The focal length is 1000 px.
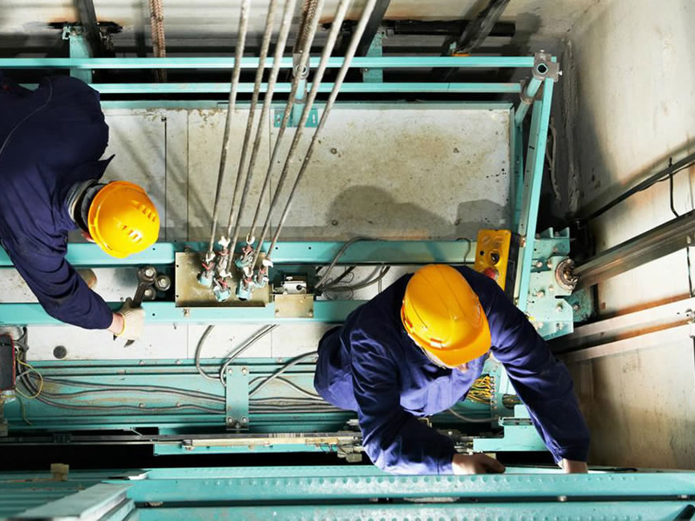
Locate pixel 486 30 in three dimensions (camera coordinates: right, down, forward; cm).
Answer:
(58, -96, 421)

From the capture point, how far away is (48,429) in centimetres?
413

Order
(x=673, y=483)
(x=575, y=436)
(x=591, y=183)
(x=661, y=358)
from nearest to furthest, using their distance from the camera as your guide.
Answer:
(x=673, y=483) < (x=575, y=436) < (x=661, y=358) < (x=591, y=183)

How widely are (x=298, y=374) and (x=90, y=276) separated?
988 mm

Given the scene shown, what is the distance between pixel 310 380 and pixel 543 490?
191cm

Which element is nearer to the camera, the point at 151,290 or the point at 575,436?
the point at 575,436

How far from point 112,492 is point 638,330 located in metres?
2.42

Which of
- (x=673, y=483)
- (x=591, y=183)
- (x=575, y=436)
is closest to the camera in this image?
(x=673, y=483)

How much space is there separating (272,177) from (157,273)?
59 centimetres

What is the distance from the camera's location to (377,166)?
4.08m

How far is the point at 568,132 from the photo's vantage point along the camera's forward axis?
4.64 metres

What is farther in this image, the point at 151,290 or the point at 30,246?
the point at 151,290

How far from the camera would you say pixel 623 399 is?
399 centimetres

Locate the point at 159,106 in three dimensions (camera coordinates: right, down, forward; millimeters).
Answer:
(-746, -611, 3931)

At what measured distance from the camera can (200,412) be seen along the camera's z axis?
424 centimetres

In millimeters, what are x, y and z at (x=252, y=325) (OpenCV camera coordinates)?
(-402, 277, 4229)

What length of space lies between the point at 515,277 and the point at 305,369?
104 cm

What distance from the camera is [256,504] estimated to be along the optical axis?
2471 mm

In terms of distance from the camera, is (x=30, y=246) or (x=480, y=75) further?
(x=480, y=75)

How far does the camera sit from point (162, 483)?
2421 millimetres

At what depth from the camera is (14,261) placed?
326cm

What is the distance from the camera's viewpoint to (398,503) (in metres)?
2.50

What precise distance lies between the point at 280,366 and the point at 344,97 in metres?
1.24
